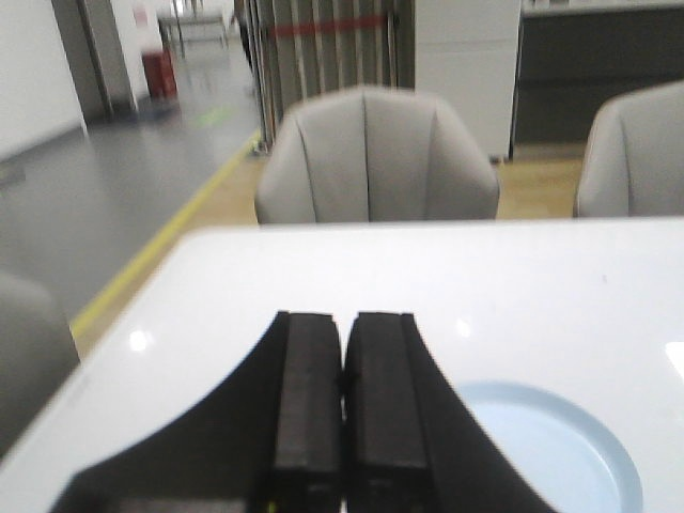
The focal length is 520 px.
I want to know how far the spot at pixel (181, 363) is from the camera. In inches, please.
23.2

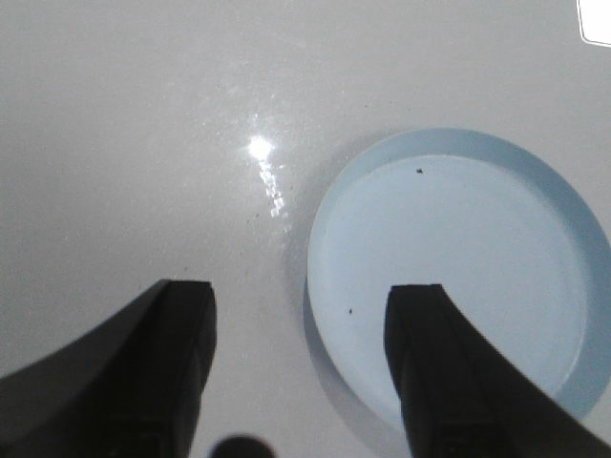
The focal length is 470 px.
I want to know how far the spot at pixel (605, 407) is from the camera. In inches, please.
10.7

